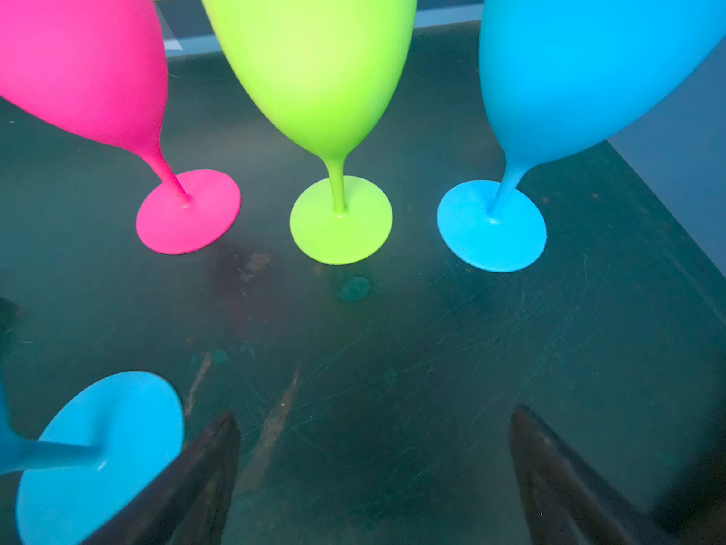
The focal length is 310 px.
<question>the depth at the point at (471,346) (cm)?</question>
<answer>I'd say 18.1 cm.</answer>
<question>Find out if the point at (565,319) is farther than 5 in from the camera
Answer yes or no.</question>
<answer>yes</answer>
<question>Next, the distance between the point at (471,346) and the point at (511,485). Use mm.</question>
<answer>63 mm or so.</answer>
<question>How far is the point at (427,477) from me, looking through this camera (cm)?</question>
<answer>Close to 15.3 cm.</answer>
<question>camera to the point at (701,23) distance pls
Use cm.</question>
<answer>Somewhere near 8.7 cm.</answer>
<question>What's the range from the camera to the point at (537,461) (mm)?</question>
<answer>It's 83 mm away.</answer>
